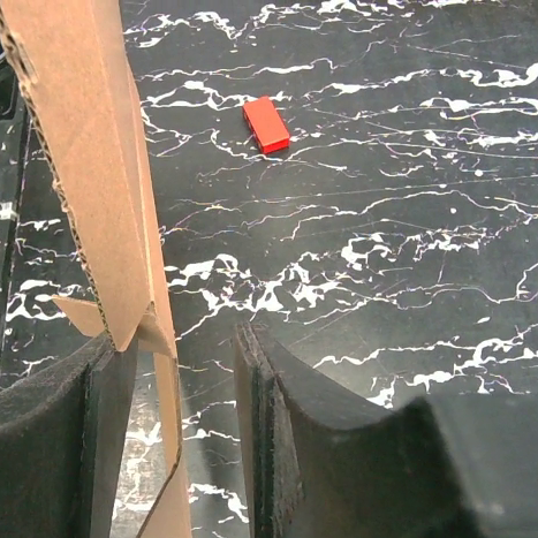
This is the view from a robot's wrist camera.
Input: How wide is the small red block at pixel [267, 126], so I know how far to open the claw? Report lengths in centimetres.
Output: Probably around 3.0 centimetres.
